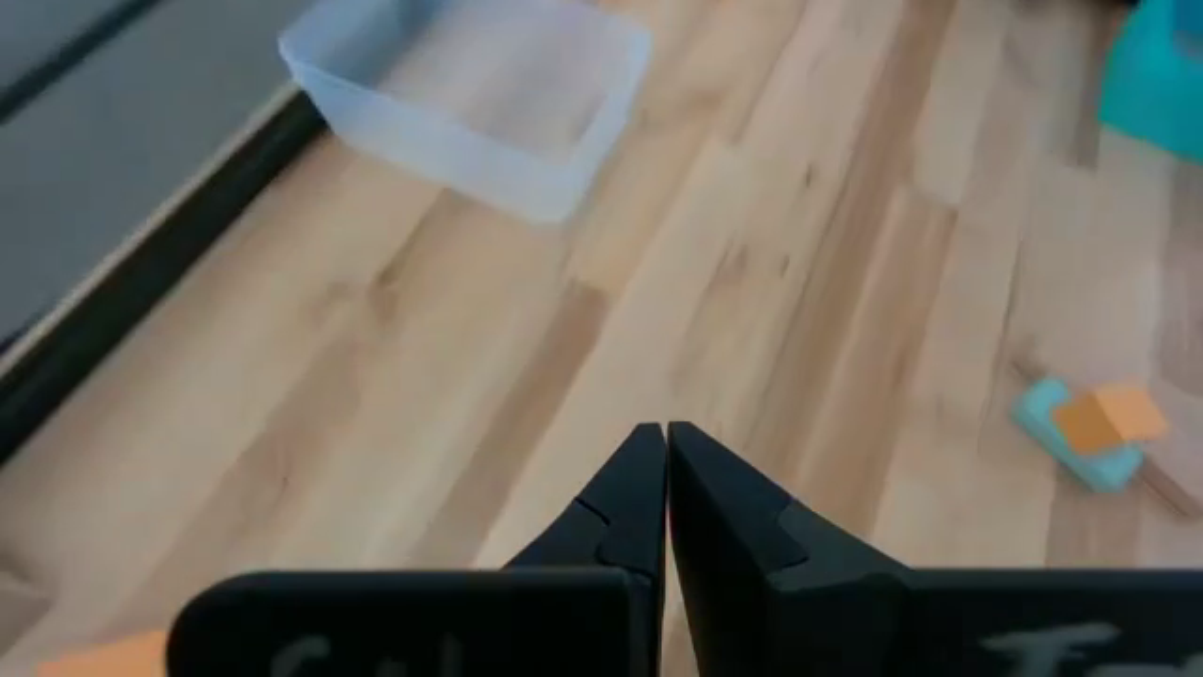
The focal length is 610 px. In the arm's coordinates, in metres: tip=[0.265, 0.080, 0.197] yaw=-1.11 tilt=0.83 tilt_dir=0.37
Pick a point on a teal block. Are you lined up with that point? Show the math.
Teal block: pixel (1109, 469)
Spot straight below the gripper: (589, 584)
Offset right in the picture ≈ 0.279 m
Offset up in the picture ≈ 0.056 m
Picture right, in the arm's axes = (cos(yaw), sin(yaw)) = (cos(-1.11), sin(-1.11)) = (0.445, -0.896)
Picture up, in the arm's axes = (-sin(yaw), cos(yaw)) = (0.896, 0.445)
Move = offset right × picture right + offset up × picture up = 0.279 × (0.445, -0.896) + 0.056 × (0.896, 0.445) = (0.174, -0.225) m
Goal = tip + move = (0.265, 0.080) + (0.174, -0.225) = (0.439, -0.145) m
Distance to move = √(0.174² + (-0.225)²) = 0.284 m
Lined up (within 0.02 m)? 0.284 ≥ 0.02, so no
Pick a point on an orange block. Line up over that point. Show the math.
Orange block: pixel (1109, 416)
Spot straight below the gripper: (589, 584)
Offset right in the picture ≈ 0.259 m
Offset up in the picture ≈ 0.074 m
Picture right, in the arm's axes = (cos(yaw), sin(yaw)) = (cos(-1.11), sin(-1.11)) = (0.445, -0.896)
Picture up, in the arm's axes = (-sin(yaw), cos(yaw)) = (0.896, 0.445)
Move = offset right × picture right + offset up × picture up = 0.259 × (0.445, -0.896) + 0.074 × (0.896, 0.445) = (0.182, -0.199) m
Goal = tip + move = (0.265, 0.080) + (0.182, -0.199) = (0.447, -0.119) m
Distance to move = √(0.182² + (-0.199)²) = 0.270 m
Lined up before moving (within 0.02 m)? 0.270 ≥ 0.02, so no
